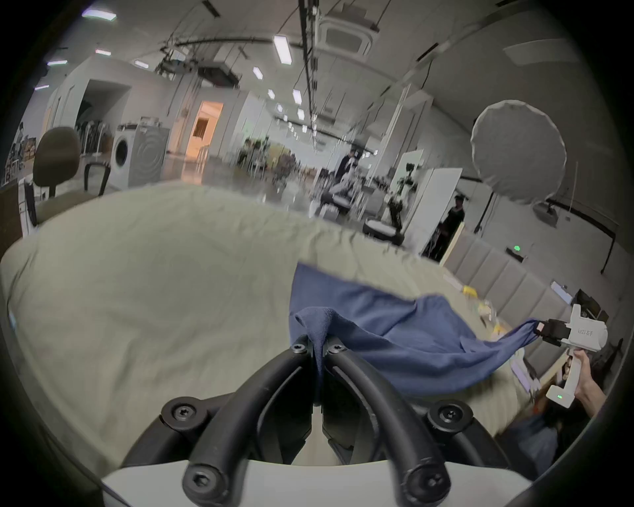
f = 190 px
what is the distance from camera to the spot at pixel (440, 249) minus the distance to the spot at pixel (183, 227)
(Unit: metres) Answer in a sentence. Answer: It's 3.380 meters farther away.
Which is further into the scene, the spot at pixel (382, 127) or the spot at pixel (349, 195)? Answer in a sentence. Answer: The more distant is the spot at pixel (382, 127).
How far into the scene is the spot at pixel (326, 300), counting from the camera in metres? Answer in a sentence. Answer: The depth is 0.397 meters.
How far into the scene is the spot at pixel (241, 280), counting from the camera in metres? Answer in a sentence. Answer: That's 0.363 meters.
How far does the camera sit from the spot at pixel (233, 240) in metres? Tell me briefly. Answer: Looks like 0.493 meters.
